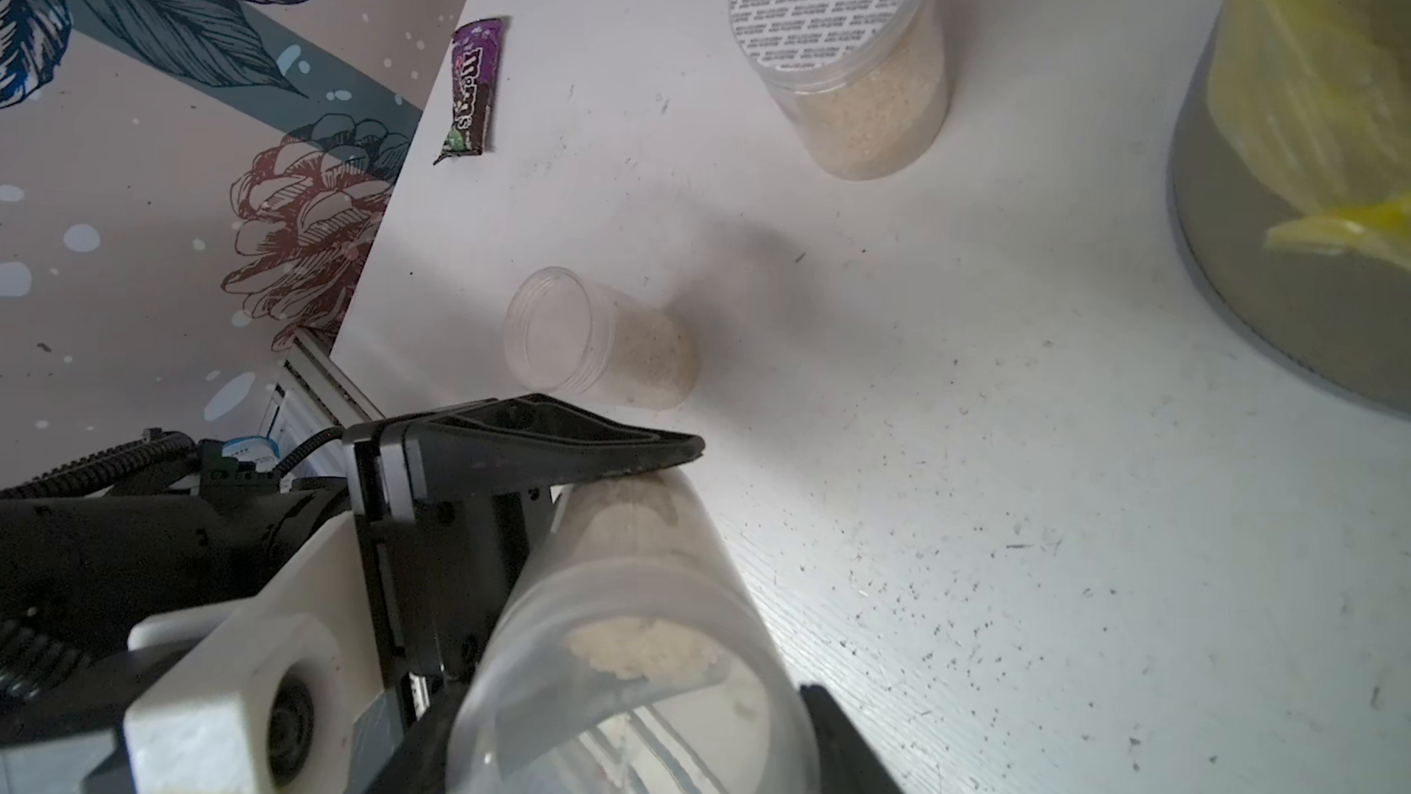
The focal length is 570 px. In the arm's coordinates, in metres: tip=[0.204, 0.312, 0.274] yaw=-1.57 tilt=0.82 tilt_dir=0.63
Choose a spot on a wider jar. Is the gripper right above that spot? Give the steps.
Wider jar: at (836, 40)
Where the gripper would land: (637, 714)
Error right in the picture ≈ 0.011 m
Error up in the picture ≈ 0.207 m
Picture right, in the arm's axes = (cos(yaw), sin(yaw)) = (cos(-1.57), sin(-1.57)) = (0.001, -1.000)
Picture up, in the arm's axes = (-sin(yaw), cos(yaw)) = (1.000, 0.001)
Move = error right · picture right + error up · picture up = 0.011 · (0.001, -1.000) + 0.207 · (1.000, 0.001) = (0.207, -0.011) m
New position = tip + move = (0.204, 0.312) + (0.207, -0.011) = (0.411, 0.301) m
Length of the move = √(0.207² + (-0.011)²) = 0.207 m
Lined up (within 0.02 m)? 0.207 ≥ 0.02, so no
